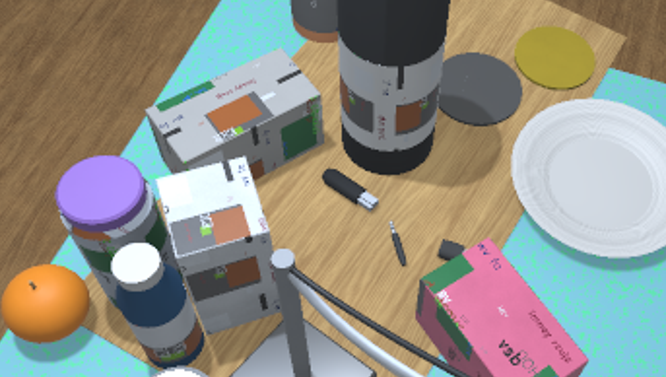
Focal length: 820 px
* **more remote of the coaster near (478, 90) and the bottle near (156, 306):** The coaster
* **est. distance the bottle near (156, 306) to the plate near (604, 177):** 0.422 metres
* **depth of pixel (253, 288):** 0.660 metres
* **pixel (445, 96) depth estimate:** 0.824 metres
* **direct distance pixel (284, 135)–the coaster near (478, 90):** 0.209 metres
